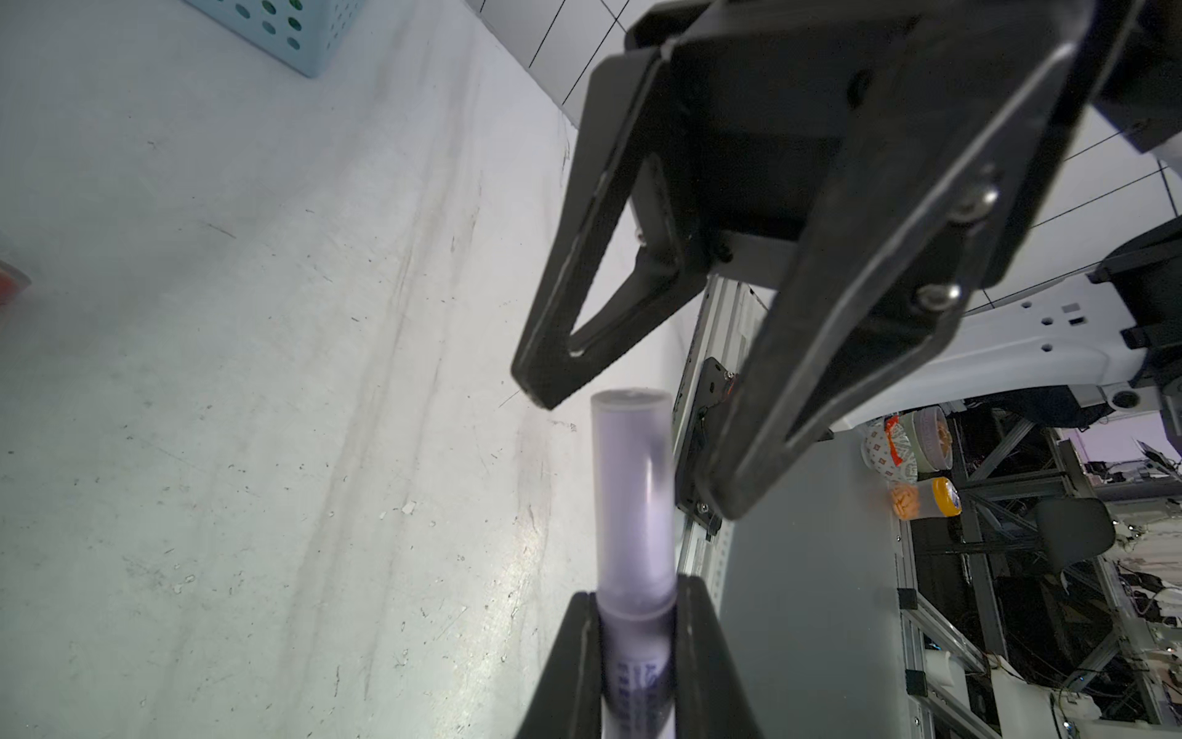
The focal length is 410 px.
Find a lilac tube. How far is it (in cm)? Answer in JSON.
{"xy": [630, 414], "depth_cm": 8.0}
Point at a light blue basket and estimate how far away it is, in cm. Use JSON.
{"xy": [297, 29], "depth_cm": 28.7}
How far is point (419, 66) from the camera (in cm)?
38.5
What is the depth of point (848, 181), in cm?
6.6
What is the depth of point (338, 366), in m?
0.270
